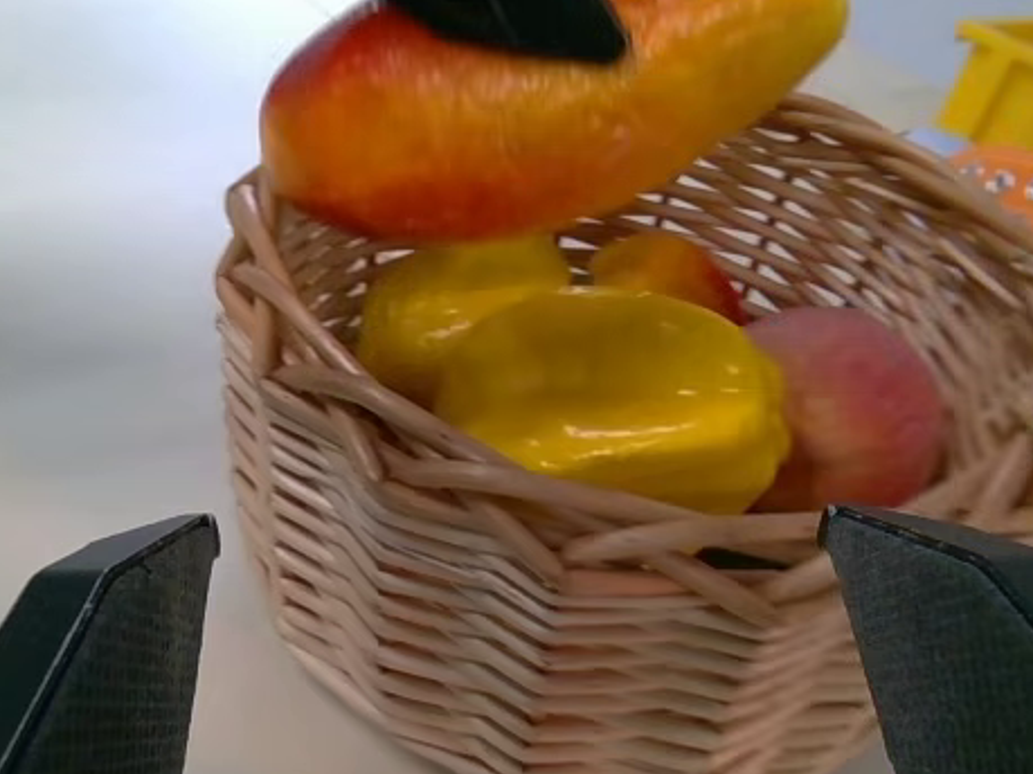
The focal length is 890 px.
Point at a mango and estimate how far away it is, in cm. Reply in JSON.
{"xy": [401, 133], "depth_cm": 16.0}
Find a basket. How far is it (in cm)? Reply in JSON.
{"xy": [597, 653], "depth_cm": 15.9}
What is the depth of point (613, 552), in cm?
13.9
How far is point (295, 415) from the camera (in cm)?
16.4
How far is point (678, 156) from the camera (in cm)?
16.9
